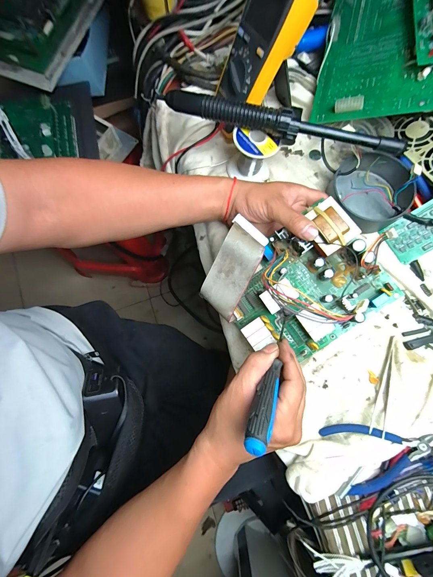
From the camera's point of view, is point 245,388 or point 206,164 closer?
point 245,388

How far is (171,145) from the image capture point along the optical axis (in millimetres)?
432

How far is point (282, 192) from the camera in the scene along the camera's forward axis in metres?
0.323

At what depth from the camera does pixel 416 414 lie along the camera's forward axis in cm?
29.3

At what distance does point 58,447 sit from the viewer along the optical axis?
269 mm

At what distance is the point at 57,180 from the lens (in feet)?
0.839

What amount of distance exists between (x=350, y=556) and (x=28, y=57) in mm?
1025

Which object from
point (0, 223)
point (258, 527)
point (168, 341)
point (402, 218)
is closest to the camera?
point (0, 223)

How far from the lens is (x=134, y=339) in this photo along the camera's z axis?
17.12 inches

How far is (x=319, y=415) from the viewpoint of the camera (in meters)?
0.318

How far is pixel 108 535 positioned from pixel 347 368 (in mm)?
326

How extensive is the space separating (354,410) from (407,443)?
5.7 cm

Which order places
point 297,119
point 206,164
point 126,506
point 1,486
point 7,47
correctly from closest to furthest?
point 1,486, point 126,506, point 297,119, point 206,164, point 7,47

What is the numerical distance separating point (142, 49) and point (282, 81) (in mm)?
277

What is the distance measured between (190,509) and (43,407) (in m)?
0.180

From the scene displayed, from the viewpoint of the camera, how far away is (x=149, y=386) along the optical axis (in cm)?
42.2

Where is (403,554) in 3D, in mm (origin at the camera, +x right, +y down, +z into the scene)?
(205, 292, 280)

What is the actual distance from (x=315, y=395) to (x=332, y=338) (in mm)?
76

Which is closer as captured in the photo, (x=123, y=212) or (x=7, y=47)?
(x=123, y=212)

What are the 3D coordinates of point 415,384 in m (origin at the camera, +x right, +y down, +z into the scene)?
(0.240, 0.116, 0.308)

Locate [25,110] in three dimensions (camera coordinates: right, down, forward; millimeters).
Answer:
(-415, -387, 553)

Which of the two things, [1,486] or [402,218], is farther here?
[402,218]

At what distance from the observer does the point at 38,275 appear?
3.215 ft
